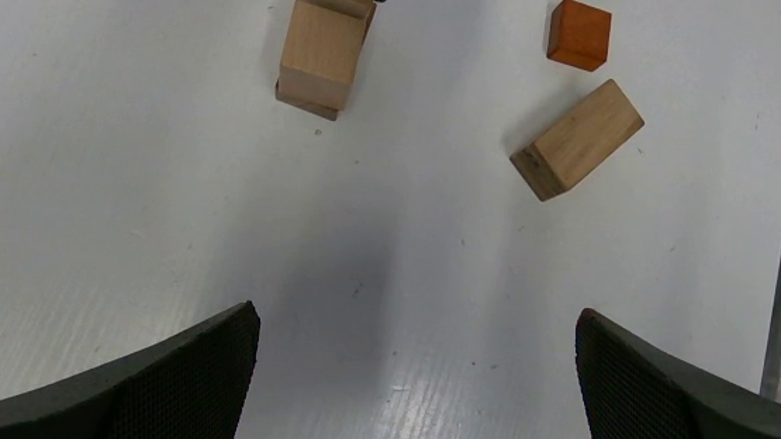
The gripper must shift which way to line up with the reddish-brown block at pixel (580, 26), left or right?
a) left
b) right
b)
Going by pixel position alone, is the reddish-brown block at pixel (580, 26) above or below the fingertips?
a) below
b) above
b)
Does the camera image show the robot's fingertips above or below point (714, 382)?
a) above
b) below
a)
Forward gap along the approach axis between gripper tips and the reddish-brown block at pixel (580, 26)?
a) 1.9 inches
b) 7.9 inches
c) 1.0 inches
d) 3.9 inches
b)
